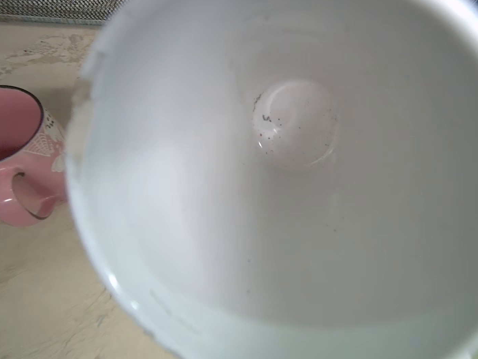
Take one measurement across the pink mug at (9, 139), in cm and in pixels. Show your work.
True size ≈ 12.8 cm
Opposite edges: (9, 86), (9, 223)
Apparent size = 223 - 86 = 137 px
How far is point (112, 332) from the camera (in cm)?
25.1
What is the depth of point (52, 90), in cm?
36.8
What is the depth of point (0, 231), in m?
0.270
